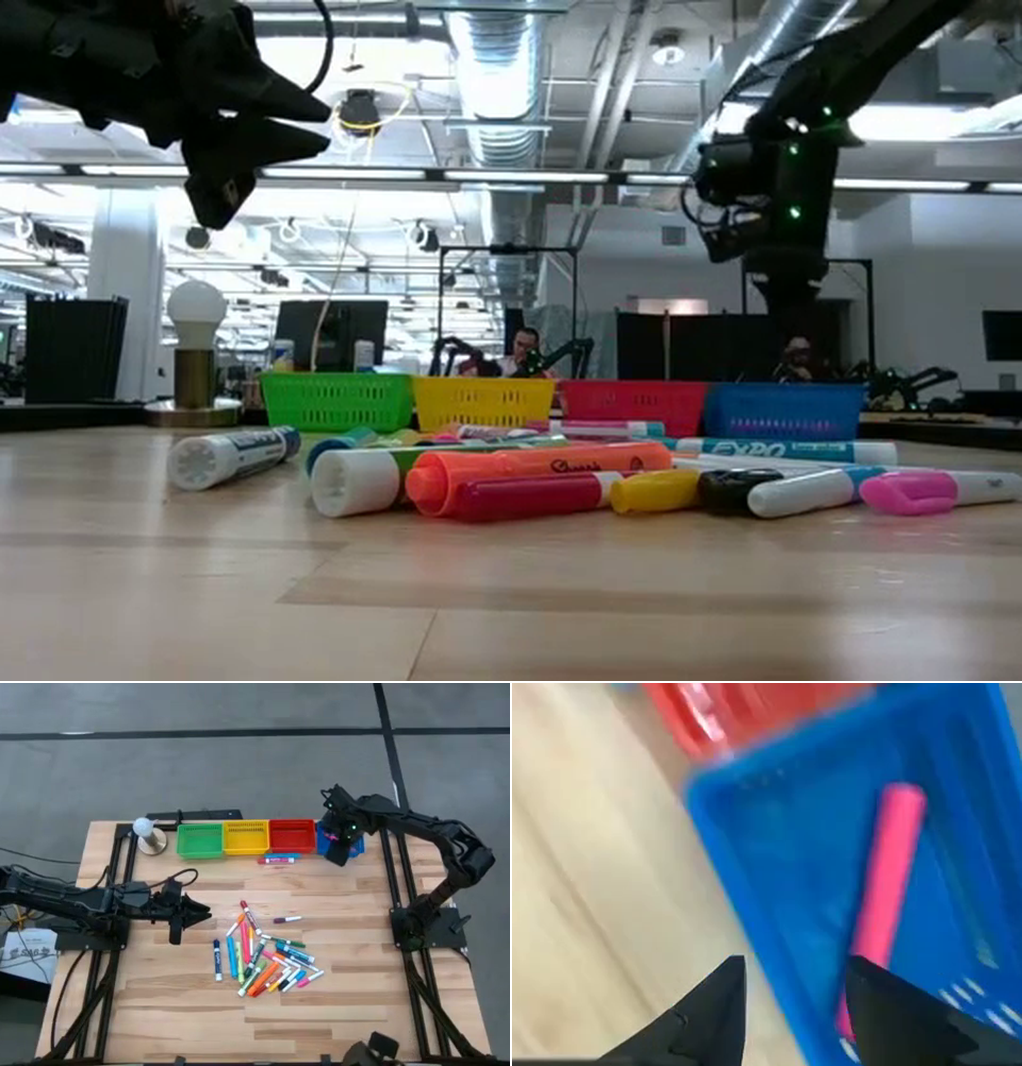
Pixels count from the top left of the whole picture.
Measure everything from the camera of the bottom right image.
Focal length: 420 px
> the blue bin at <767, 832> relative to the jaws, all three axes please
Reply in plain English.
From the current fingertip position, the blue bin at <767, 832> is reached by moving 0.5 centimeters left, 1.6 centimeters up and 9.5 centimeters forward.
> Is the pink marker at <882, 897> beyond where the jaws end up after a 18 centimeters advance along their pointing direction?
no
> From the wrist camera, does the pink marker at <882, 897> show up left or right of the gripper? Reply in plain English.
In this image, the pink marker at <882, 897> sits on the gripper's right.
